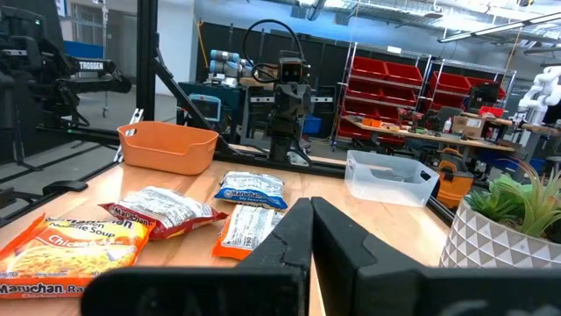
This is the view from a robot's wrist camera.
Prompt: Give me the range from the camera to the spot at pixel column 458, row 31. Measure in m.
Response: I'd estimate 4.706 m.

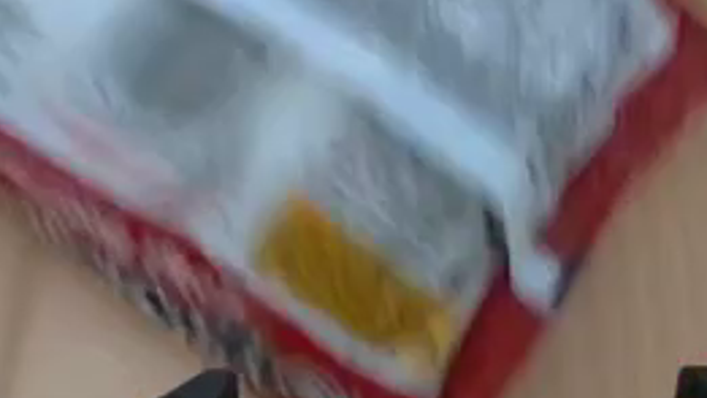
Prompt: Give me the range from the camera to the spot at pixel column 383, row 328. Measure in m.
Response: I'd estimate 0.147 m.

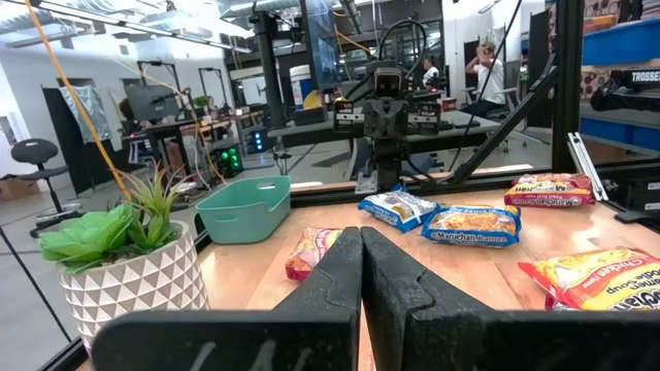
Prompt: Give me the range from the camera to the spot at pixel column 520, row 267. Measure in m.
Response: I'd estimate 0.397 m.

